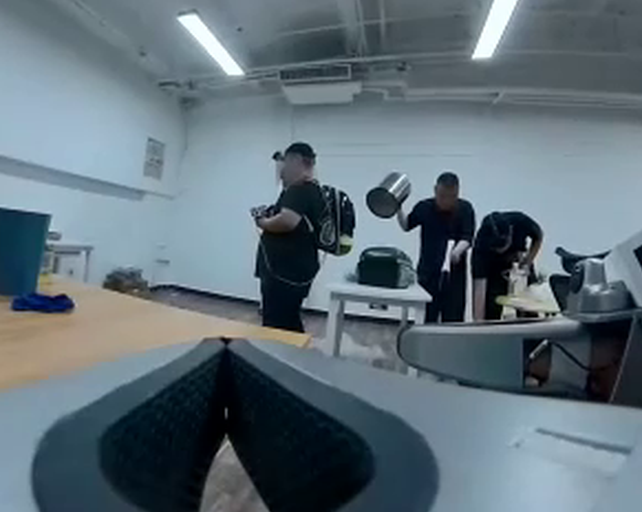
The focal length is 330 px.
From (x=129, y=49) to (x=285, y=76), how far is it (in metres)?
1.949

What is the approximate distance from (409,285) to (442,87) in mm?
2797

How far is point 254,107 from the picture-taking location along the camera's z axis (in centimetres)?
448.9

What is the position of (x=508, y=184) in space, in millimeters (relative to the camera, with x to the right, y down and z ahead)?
(2277, -757, 3916)

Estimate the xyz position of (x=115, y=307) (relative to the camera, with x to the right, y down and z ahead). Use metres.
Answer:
(-0.652, 0.199, 0.967)

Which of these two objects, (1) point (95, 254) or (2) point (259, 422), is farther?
(1) point (95, 254)

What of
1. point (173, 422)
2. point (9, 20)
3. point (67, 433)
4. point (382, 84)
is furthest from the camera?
point (382, 84)

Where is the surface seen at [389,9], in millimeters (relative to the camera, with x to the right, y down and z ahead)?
(920, -2645, 3152)

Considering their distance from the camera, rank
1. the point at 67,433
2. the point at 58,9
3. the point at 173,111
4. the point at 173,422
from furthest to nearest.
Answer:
the point at 173,111, the point at 58,9, the point at 173,422, the point at 67,433

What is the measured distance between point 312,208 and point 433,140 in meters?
2.754

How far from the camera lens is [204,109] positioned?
15.090 feet

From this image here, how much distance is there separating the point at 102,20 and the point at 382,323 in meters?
4.511

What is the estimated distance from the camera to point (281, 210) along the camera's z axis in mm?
1964

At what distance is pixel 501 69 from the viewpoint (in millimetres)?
3697

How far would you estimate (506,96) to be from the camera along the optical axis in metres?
3.696

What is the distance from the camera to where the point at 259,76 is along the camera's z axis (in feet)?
12.537

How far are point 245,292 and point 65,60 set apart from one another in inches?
139.63

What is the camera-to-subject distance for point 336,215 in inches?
85.55

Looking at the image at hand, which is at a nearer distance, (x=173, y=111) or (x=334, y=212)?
(x=334, y=212)

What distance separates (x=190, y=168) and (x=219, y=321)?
4223mm

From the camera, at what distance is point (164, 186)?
14.224ft

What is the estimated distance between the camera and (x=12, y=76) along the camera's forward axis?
1.713 meters
